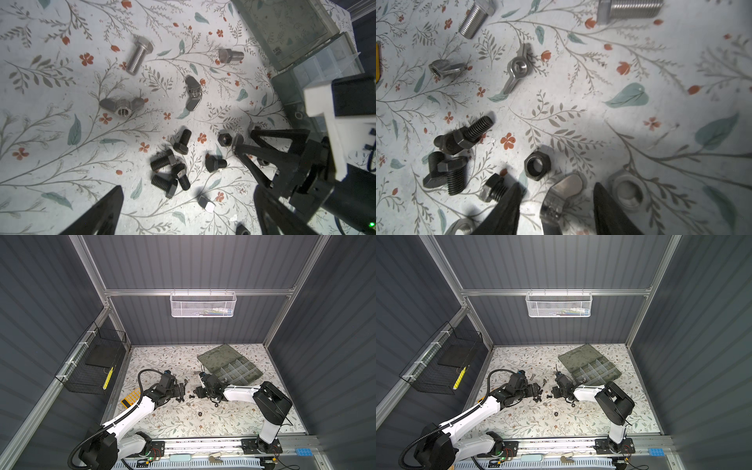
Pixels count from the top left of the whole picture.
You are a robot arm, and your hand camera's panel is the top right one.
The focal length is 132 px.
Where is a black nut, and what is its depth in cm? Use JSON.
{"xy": [537, 165], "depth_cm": 12.4}
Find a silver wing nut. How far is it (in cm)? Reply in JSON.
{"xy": [564, 193], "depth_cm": 10.8}
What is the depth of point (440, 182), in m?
0.14
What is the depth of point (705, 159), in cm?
9.2
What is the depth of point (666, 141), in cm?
10.0
